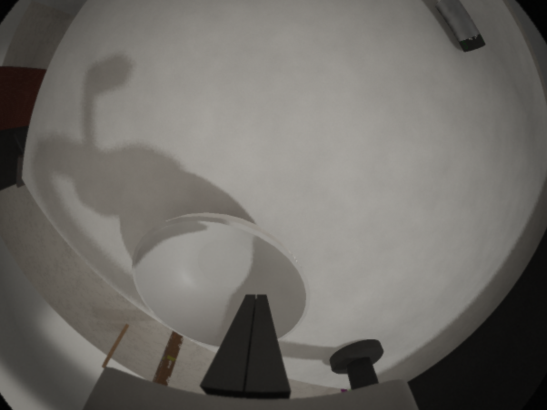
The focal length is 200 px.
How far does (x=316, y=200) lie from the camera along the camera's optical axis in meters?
0.16

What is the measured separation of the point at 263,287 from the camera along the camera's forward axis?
18.0 cm

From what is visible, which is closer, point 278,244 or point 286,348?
point 278,244

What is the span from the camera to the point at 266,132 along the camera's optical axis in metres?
0.14

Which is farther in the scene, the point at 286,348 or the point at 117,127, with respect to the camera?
the point at 286,348

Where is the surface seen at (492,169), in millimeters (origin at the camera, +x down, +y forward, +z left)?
(-49, 150, -288)

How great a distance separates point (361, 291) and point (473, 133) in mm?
227

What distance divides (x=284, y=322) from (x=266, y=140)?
0.493 ft

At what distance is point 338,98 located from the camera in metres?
0.13

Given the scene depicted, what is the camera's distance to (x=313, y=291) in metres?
0.19

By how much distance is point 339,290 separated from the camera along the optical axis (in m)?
0.20

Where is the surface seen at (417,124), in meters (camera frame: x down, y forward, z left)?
(-0.072, 0.139, -0.129)

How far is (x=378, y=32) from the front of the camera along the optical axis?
111 mm

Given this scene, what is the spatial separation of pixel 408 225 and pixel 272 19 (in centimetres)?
22.2

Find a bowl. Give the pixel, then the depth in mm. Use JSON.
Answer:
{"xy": [216, 275], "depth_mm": 180}

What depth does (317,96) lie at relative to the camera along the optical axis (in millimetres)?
134

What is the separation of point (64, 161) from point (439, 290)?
52.5 cm
